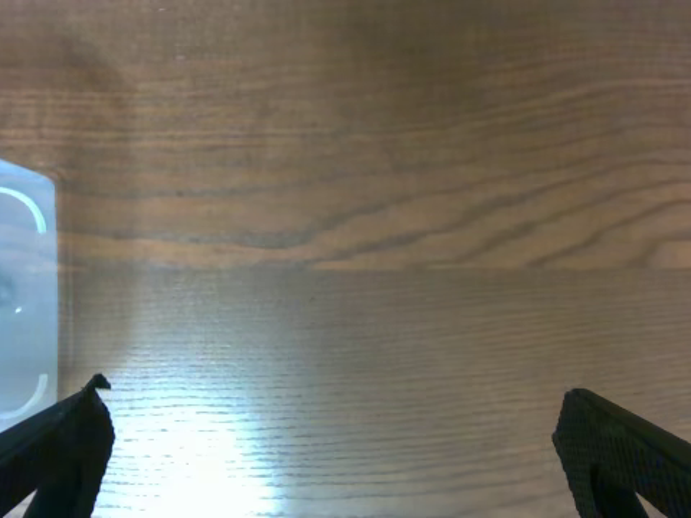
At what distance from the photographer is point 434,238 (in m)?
0.302

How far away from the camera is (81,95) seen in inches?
11.21

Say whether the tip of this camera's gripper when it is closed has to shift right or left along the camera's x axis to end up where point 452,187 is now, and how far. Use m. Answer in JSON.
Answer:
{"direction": "right", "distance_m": 0.072}

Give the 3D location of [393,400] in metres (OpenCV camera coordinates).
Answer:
(0.031, 0.092, 0.304)

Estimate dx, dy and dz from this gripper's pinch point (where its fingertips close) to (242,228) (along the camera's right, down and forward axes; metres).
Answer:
(-0.062, -0.054, 0.199)

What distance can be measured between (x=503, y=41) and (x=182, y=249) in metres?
0.244

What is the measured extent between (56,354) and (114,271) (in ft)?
0.212

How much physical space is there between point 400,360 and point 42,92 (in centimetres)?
28.3

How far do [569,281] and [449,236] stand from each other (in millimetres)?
84

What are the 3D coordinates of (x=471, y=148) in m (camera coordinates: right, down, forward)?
(0.080, -0.071, 0.301)

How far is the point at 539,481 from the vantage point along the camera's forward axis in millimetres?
312

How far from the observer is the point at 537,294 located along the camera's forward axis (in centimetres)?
30.7

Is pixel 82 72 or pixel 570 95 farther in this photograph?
pixel 570 95

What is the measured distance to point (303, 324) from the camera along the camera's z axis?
0.979 ft

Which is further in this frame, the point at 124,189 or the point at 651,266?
the point at 651,266

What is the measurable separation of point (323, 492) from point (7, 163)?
289 mm

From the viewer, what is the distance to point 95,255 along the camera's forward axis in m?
0.289

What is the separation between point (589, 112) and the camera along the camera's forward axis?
0.305 meters

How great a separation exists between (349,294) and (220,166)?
0.115 m

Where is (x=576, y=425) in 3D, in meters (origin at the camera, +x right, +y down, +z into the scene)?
(0.044, 0.032, 0.090)

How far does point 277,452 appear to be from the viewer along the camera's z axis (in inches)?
11.82

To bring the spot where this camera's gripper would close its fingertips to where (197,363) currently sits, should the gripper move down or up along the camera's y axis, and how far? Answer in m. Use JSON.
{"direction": "down", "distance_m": 0.032}

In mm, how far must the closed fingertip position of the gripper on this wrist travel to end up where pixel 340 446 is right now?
225

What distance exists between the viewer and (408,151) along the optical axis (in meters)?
0.299
